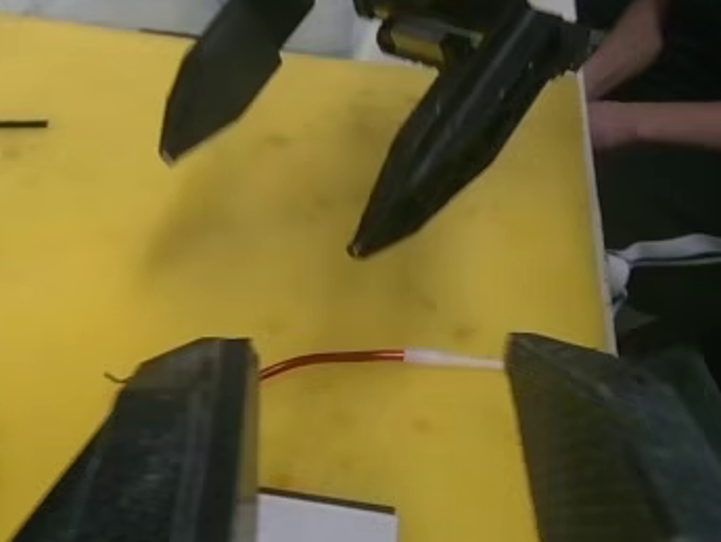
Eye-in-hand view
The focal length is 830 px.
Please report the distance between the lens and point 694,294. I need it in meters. 0.95 m
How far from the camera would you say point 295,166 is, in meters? 0.35 m
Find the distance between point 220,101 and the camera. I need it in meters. 0.25 m
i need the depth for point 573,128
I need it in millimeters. 395 mm
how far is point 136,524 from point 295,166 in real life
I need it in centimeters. 30 cm
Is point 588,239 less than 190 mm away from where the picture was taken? no
